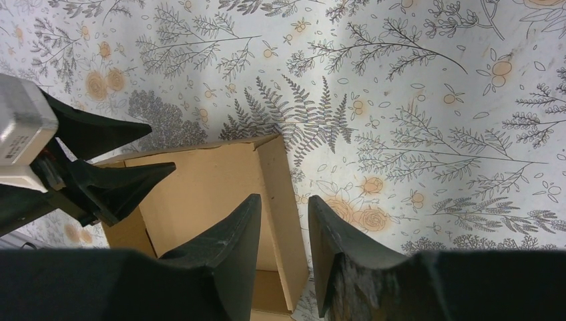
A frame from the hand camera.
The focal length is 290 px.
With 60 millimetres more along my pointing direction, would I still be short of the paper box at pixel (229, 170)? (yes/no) Yes.
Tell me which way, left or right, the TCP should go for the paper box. Left.
